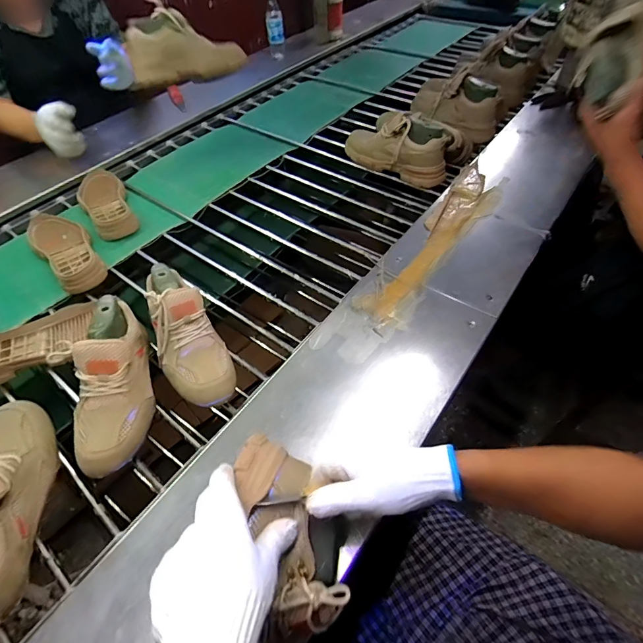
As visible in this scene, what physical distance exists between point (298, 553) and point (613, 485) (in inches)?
11.97

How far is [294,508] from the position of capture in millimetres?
401

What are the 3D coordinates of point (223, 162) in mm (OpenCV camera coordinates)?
(-279, -453, 1085)

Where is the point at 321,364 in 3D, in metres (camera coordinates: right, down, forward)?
(0.001, 0.067, 0.592)

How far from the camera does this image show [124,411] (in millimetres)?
533

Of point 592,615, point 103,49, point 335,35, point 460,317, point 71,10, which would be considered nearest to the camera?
point 592,615

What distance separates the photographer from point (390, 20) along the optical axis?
1733mm

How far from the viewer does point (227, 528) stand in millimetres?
338

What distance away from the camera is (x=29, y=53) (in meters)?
1.109

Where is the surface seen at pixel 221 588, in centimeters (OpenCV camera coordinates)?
(-7.8, 20.9, 29.8)

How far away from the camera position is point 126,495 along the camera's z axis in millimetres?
807

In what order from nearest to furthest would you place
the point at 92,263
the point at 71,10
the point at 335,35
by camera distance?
the point at 92,263 < the point at 71,10 < the point at 335,35

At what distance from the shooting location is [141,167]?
1.072 metres

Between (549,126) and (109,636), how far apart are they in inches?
64.13

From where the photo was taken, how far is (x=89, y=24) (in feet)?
3.870

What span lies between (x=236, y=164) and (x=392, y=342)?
0.748 metres

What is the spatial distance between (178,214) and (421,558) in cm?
84.8

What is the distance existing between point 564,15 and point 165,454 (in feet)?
4.945

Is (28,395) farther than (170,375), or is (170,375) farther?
(28,395)

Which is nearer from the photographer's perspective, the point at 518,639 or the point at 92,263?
the point at 518,639

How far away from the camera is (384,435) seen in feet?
1.707

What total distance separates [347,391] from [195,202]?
2.163 ft
